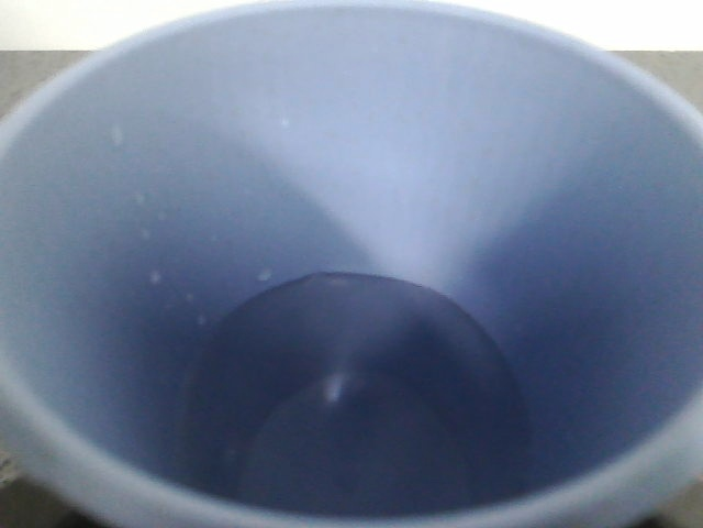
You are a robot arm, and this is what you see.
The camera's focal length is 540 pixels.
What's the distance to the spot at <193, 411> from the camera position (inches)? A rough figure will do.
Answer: 5 inches
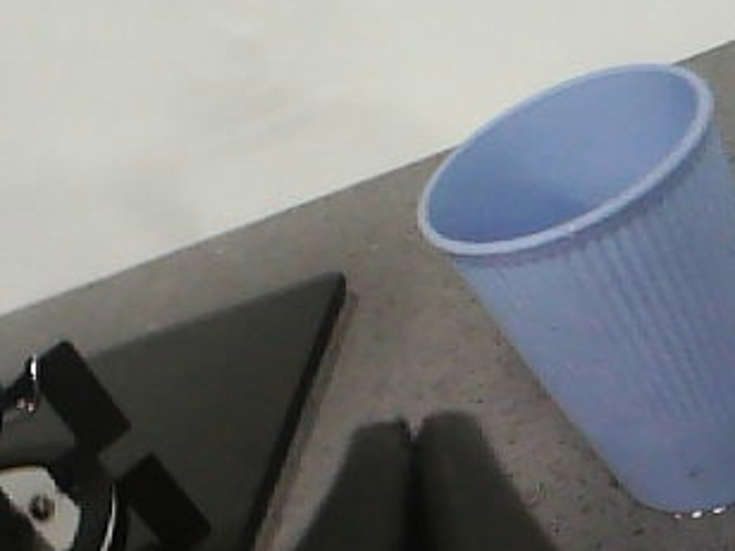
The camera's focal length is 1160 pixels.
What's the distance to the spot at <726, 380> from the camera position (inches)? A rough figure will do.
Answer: 12 inches
